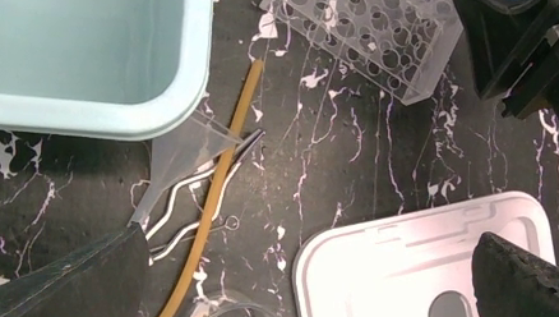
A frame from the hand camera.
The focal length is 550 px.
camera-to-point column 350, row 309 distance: 37.8 cm.
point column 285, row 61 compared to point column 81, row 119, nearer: Point column 81, row 119.
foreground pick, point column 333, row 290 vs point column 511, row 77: Point column 511, row 77.
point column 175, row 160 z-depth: 36.4 cm.
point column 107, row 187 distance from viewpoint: 35.5 cm.
